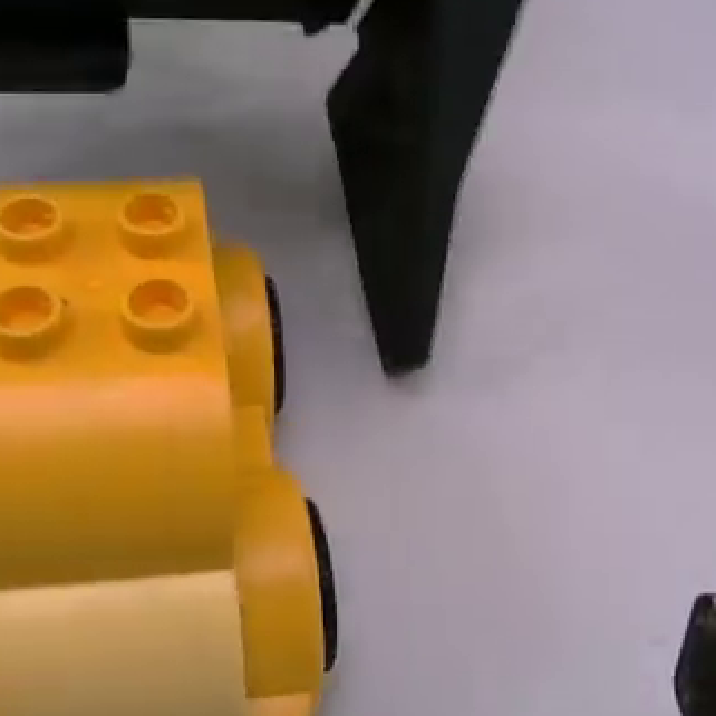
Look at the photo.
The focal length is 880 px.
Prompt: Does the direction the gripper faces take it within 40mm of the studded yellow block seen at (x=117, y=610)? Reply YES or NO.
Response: YES

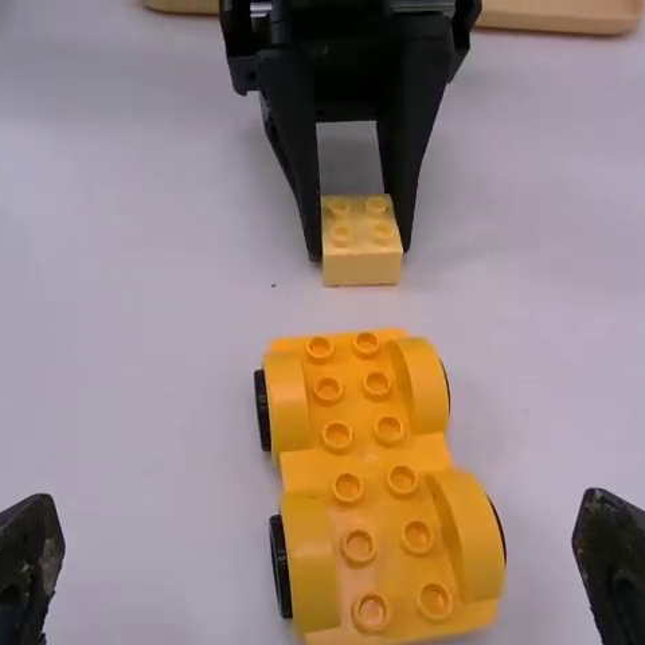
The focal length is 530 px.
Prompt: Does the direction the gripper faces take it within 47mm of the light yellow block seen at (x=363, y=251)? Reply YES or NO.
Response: YES

